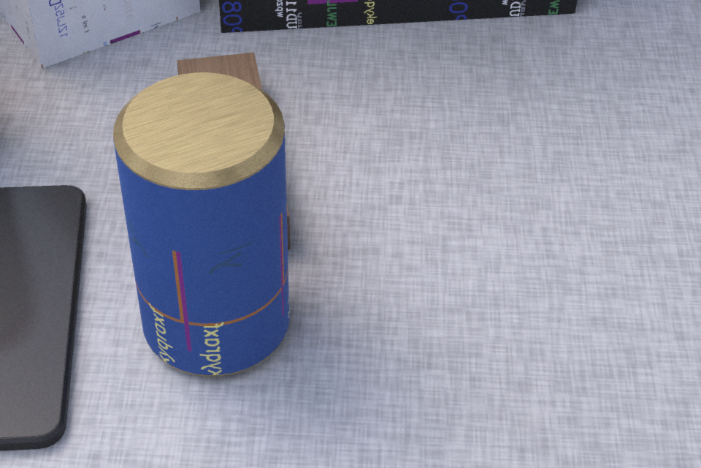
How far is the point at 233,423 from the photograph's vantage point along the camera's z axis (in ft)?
1.79

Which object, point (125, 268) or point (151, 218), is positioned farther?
point (125, 268)

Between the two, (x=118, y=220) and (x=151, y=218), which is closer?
(x=151, y=218)

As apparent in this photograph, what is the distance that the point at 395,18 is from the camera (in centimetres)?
73.4

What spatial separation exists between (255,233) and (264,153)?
0.04 metres

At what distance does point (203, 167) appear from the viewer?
18.74 inches

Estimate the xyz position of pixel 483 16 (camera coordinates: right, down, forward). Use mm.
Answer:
(76, -125, 740)

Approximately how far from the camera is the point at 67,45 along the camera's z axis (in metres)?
0.70

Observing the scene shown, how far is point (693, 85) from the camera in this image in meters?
0.70

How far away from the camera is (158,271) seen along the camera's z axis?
51.5 centimetres

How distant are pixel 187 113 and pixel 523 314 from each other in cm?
18.9

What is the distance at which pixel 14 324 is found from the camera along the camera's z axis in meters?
0.57

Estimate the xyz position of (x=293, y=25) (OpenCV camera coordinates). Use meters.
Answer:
(-0.032, -0.118, 0.730)

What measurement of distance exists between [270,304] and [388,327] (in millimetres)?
66

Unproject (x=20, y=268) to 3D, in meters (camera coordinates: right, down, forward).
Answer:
(-0.152, 0.016, 0.592)

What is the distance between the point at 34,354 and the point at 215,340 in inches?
3.28

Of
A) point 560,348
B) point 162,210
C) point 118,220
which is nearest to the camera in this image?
point 162,210

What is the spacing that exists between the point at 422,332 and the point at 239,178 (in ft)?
0.47

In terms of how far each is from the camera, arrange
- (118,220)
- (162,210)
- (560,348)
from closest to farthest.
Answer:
(162,210) → (560,348) → (118,220)

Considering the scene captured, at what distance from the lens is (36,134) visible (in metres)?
0.67

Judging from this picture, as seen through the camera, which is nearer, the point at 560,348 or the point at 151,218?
the point at 151,218

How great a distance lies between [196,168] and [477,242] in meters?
0.19

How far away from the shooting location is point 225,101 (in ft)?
1.65
